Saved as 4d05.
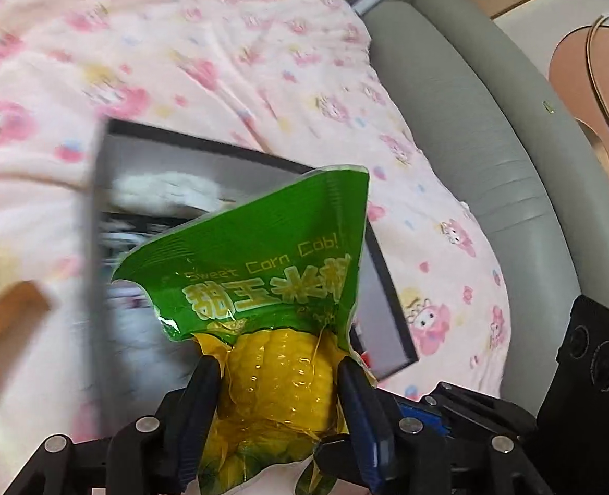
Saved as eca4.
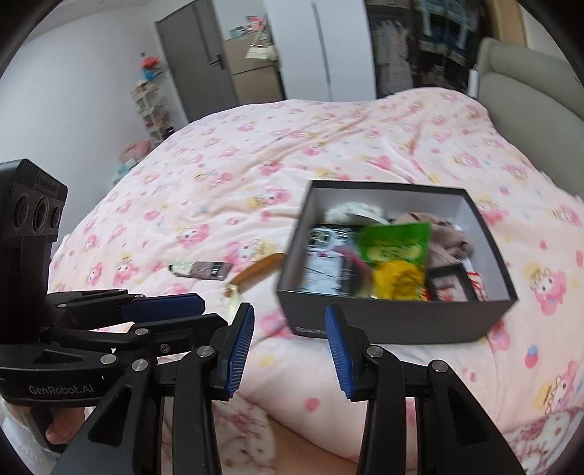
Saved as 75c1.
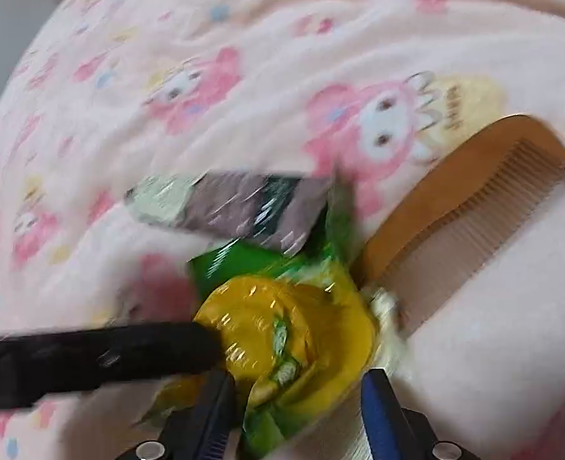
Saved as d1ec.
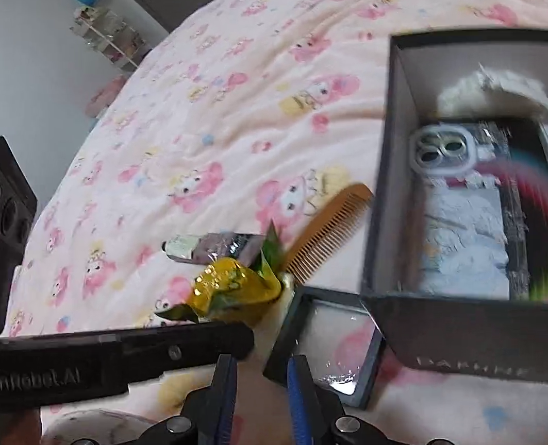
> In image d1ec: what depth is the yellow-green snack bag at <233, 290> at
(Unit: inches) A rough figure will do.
roughly 8 inches
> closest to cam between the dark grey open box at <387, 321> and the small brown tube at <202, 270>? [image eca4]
the dark grey open box
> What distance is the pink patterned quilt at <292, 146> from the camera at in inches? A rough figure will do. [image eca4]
roughly 27 inches
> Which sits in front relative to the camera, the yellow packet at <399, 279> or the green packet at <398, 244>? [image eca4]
the yellow packet
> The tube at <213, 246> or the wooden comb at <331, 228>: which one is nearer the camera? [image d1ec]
the wooden comb
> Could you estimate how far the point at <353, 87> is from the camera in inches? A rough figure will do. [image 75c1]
roughly 8 inches
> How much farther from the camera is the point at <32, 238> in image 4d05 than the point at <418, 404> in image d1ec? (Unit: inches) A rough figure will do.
2 inches
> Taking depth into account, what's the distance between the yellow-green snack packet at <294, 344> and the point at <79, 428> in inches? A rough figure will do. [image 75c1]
roughly 7 inches
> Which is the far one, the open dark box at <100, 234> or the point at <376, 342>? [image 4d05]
the point at <376, 342>
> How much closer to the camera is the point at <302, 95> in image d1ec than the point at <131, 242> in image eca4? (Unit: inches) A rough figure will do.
4 inches
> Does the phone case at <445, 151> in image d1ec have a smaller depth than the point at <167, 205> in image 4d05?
yes
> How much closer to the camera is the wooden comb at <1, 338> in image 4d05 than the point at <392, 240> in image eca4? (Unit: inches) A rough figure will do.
5 inches
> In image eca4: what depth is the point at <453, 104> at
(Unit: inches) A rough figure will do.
roughly 25 inches
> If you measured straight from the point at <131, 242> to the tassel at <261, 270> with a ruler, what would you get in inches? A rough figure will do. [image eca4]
roughly 16 inches
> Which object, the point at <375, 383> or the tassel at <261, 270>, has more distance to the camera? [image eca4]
the tassel at <261, 270>
